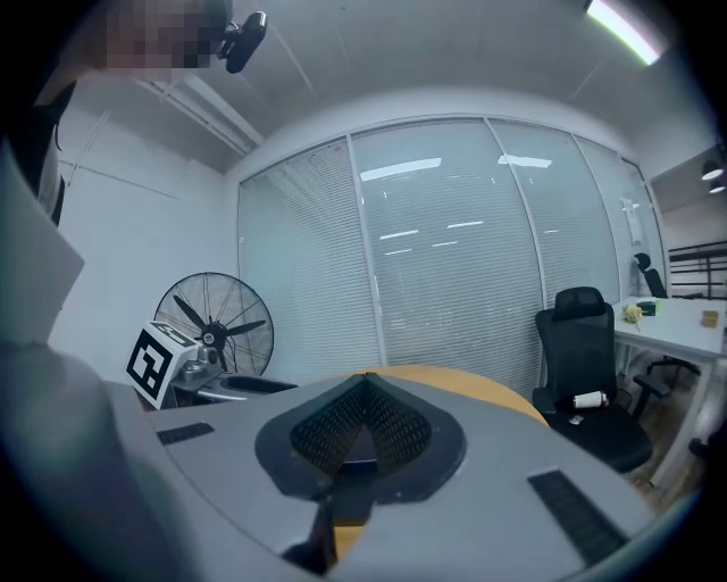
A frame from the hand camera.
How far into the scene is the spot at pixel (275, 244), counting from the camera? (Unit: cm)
Depth: 115.1 centimeters.
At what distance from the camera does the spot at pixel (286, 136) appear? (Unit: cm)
That's 115.2 centimeters.
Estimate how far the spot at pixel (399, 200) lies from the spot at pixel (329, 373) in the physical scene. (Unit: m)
Straight line: 1.198 meters.
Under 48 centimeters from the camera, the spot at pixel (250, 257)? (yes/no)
No
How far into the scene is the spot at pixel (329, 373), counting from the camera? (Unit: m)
Depth: 1.066 meters.
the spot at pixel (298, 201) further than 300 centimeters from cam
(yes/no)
No
